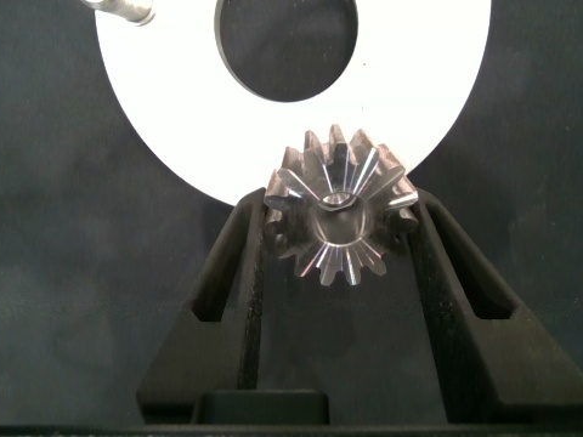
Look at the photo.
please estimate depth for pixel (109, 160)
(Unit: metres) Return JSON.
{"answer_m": 0.17}
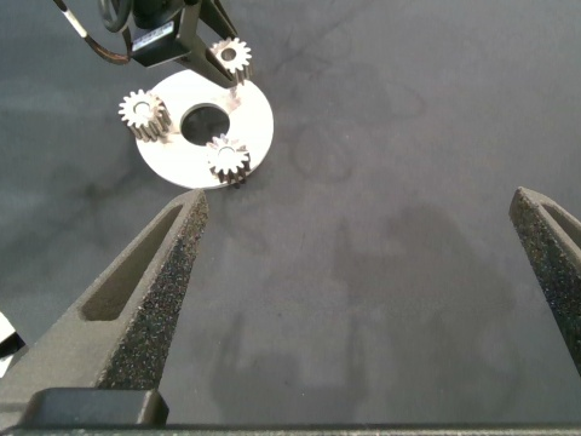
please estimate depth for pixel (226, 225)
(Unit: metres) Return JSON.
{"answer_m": 0.39}
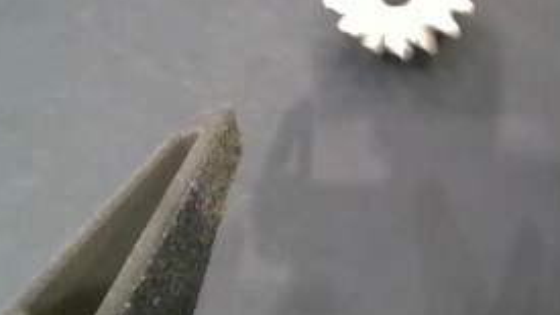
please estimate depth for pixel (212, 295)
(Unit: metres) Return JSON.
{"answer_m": 0.25}
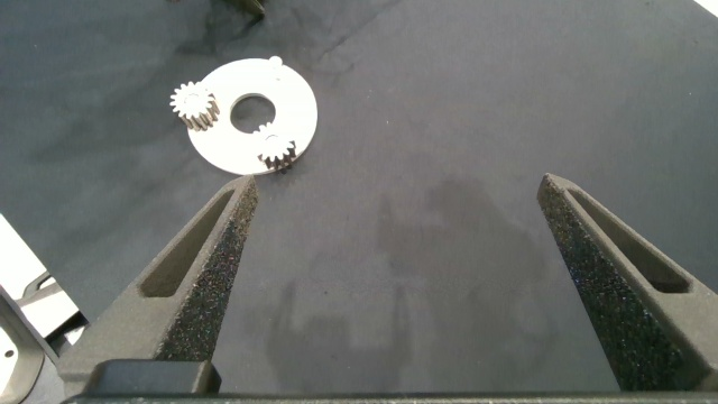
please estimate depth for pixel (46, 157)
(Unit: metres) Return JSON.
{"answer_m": 0.37}
